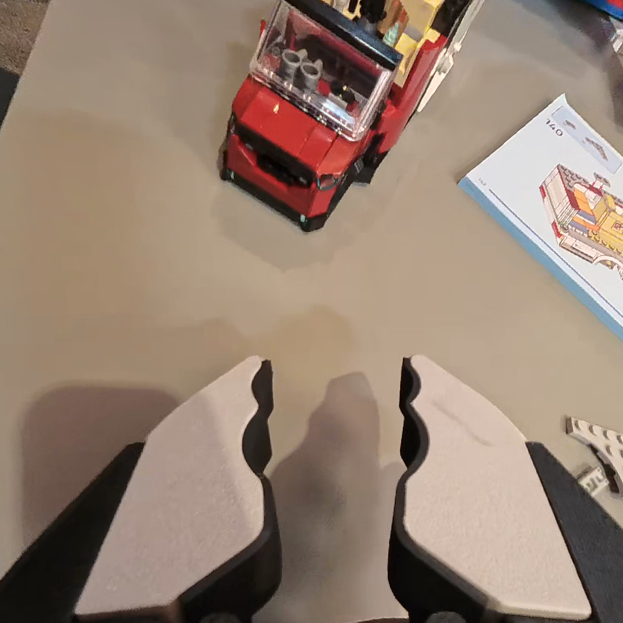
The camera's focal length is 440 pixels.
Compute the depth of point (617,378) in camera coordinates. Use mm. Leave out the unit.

210

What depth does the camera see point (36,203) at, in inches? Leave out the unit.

7.0

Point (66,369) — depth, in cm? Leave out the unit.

14.9

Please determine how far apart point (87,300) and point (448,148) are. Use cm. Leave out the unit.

20.1

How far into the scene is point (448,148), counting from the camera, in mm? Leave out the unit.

258

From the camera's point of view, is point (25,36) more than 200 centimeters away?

no

